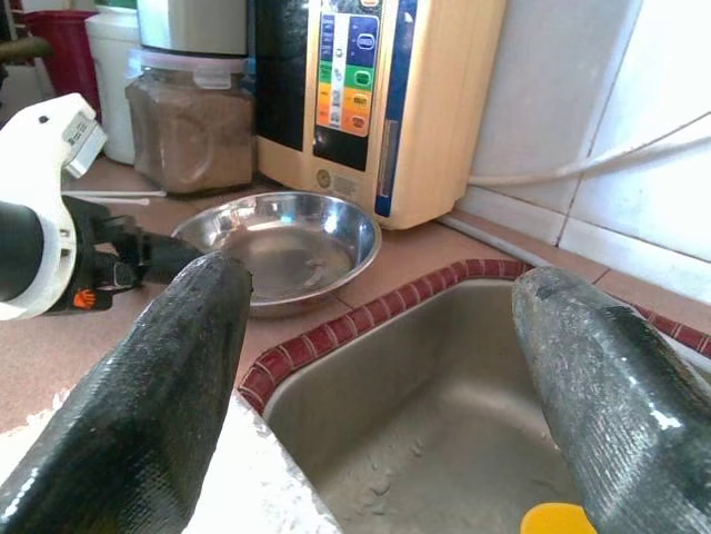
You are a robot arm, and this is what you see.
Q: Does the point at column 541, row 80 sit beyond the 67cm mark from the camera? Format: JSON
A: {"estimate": false}
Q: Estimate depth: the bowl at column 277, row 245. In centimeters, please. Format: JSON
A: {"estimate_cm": 39.4}
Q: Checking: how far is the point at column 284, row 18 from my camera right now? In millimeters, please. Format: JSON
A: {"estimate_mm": 437}
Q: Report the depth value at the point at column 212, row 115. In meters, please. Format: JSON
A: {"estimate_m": 0.459}
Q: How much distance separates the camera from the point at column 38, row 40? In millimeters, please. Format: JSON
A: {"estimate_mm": 569}
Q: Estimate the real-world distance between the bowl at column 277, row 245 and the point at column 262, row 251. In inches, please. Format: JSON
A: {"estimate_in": 0.6}
